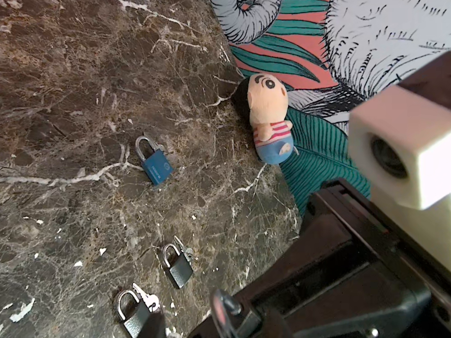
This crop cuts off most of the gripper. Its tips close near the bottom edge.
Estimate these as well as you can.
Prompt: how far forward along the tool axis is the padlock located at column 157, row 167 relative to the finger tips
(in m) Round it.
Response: 0.29 meters

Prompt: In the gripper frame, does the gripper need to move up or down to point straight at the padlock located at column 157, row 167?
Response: down

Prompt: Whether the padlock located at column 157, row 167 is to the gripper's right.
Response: no

